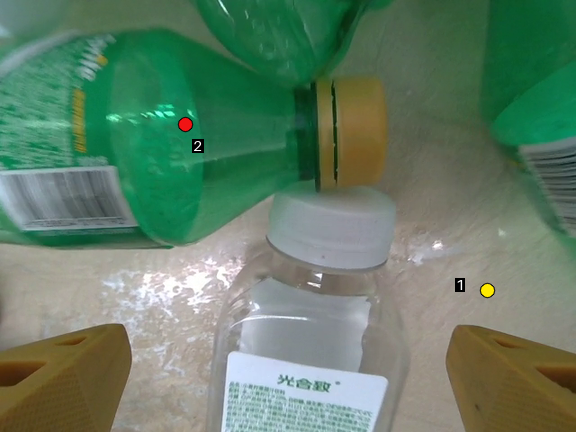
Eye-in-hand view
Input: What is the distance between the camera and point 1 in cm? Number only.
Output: 14.4
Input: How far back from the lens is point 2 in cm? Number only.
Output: 8.1
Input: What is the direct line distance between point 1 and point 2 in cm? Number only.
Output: 13.4
